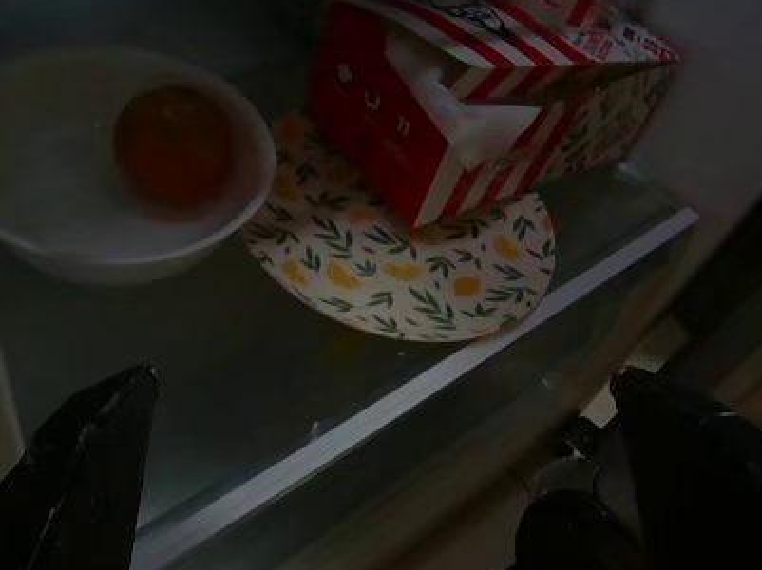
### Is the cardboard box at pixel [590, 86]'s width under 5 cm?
No.

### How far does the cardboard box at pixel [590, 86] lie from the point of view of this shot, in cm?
I'd say 34.8 cm.

